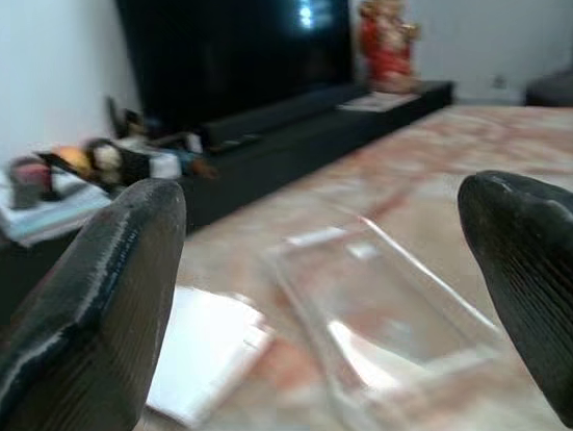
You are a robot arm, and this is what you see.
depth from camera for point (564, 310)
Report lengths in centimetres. 6.7
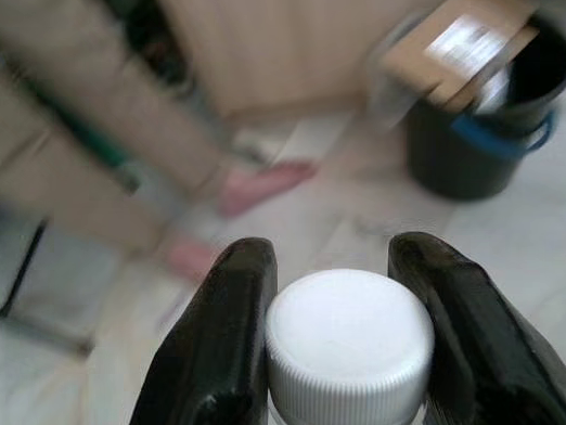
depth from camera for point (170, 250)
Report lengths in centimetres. 84.5
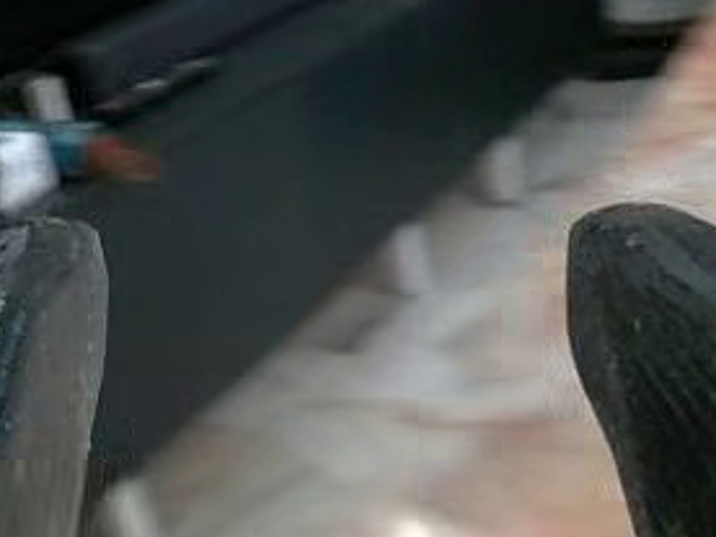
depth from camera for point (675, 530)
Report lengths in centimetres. 8.2
